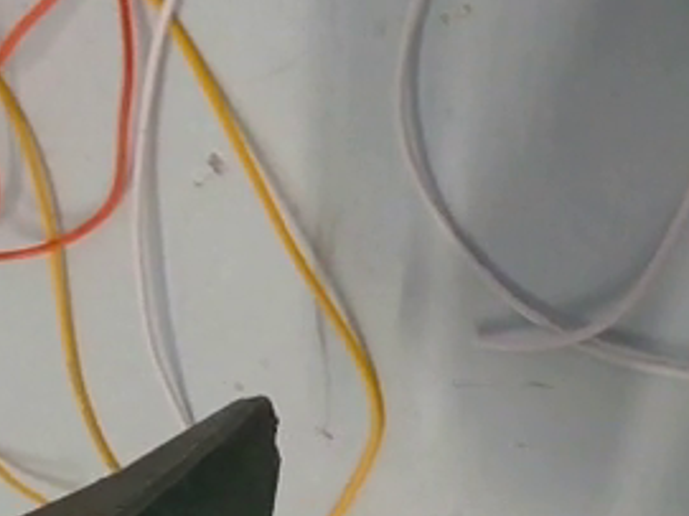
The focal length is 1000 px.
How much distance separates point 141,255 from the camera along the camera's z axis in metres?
0.21

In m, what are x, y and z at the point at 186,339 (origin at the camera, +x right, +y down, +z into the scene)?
(-0.031, 0.017, 0.212)

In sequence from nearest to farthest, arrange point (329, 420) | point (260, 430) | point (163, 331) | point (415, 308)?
point (260, 430), point (415, 308), point (329, 420), point (163, 331)

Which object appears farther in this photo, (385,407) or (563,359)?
(385,407)

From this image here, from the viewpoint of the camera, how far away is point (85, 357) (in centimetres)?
23.5

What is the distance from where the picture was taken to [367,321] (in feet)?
0.59

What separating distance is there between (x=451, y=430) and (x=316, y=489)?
39 millimetres

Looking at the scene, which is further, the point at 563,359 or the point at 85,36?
the point at 85,36

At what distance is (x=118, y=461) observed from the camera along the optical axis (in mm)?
241

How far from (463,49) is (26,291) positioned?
0.429 feet

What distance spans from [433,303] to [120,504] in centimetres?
7.8

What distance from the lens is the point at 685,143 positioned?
136 millimetres

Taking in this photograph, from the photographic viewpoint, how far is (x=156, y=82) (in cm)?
19.5

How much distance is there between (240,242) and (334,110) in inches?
1.43

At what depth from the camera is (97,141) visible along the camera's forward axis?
20.9cm

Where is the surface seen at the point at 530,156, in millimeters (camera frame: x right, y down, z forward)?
(29, -16, 151)

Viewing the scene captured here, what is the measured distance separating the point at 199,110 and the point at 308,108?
26mm

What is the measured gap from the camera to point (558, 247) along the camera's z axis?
0.502 feet

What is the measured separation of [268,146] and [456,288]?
0.04 metres

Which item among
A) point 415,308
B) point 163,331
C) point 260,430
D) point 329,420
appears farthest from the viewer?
point 163,331

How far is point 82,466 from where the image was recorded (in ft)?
0.82

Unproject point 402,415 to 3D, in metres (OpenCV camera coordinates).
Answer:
(0.011, 0.029, 0.183)

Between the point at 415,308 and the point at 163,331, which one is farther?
the point at 163,331
